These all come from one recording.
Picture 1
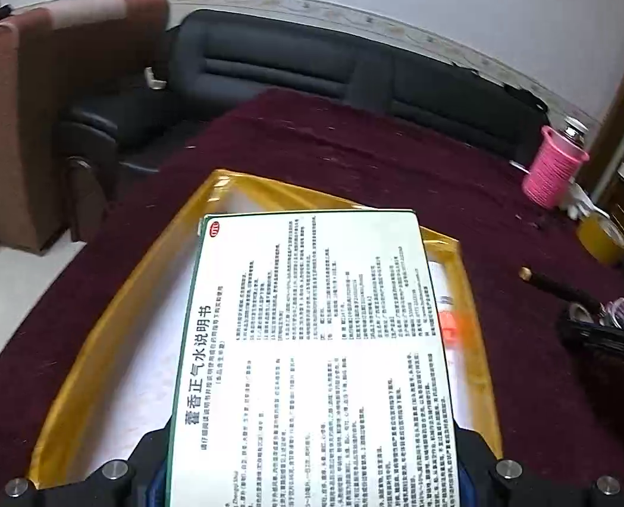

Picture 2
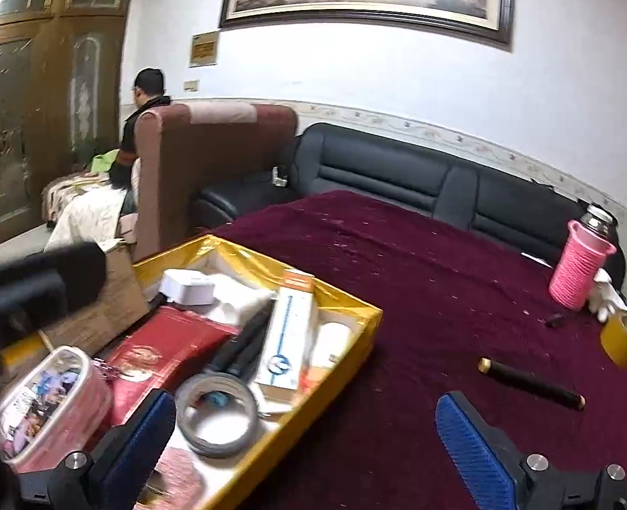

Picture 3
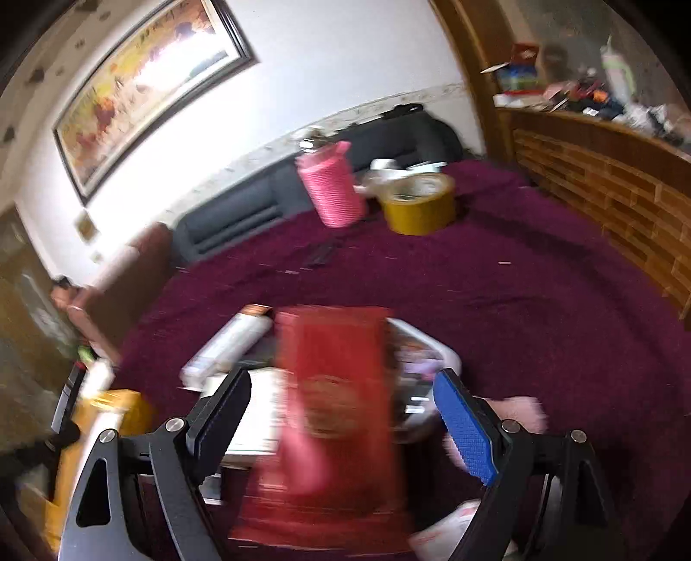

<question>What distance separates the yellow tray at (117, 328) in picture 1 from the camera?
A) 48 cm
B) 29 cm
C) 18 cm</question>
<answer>C)</answer>
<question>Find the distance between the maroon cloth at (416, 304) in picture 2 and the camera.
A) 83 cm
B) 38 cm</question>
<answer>B)</answer>
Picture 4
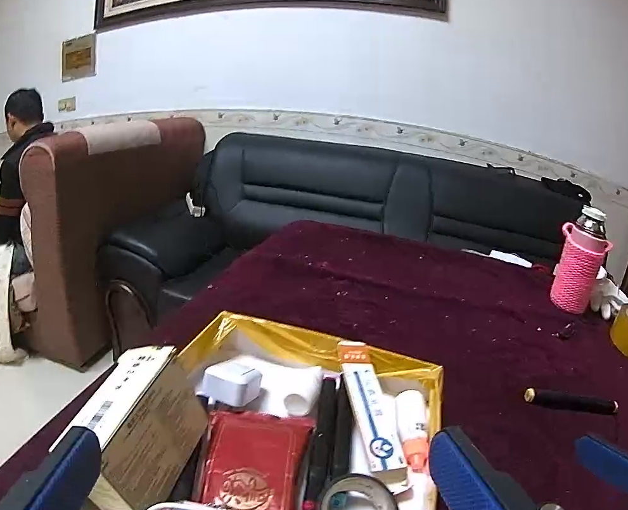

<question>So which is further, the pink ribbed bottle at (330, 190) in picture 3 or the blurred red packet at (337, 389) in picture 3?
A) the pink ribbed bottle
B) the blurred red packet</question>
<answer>A)</answer>
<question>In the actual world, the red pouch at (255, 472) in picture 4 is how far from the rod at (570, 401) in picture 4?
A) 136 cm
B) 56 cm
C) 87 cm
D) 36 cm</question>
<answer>D)</answer>
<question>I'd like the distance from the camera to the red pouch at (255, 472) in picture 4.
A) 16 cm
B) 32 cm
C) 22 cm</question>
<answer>C)</answer>
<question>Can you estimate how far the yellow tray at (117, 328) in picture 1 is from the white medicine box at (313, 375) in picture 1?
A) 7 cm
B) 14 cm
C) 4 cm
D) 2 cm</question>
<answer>B)</answer>
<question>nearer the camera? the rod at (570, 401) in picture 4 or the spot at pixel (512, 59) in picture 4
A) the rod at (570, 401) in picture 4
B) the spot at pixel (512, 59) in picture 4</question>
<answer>A)</answer>
